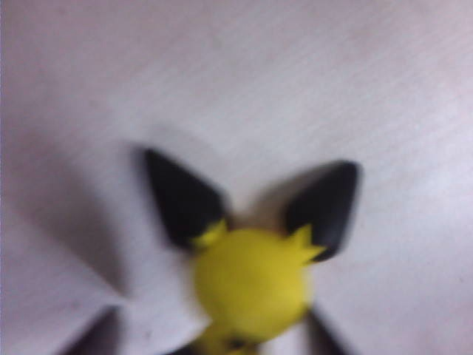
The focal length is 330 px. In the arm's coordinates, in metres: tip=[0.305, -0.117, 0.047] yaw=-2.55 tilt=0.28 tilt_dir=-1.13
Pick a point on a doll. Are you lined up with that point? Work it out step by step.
Doll: at (251, 284)
Where the gripper would land: (209, 312)
Error right in the picture ≈ 0.010 m
Error up in the picture ≈ 0.015 m
Picture right, in the arm's axes = (cos(yaw), sin(yaw)) = (cos(-2.55), sin(-2.55)) = (-0.830, -0.558)
Picture up, in the arm's axes = (-sin(yaw), cos(yaw)) = (0.558, -0.830)
Move = error right × picture right + error up × picture up = 0.010 × (-0.830, -0.558) + 0.015 × (0.558, -0.830) = (0.000, -0.018) m
Target = tip + move = (0.305, -0.117) + (0.000, -0.018) = (0.305, -0.135) m
Distance to move = √(0.000² + (-0.018)²) = 0.018 m
Lined up (within 0.02 m)? 0.018 < 0.02, so yes
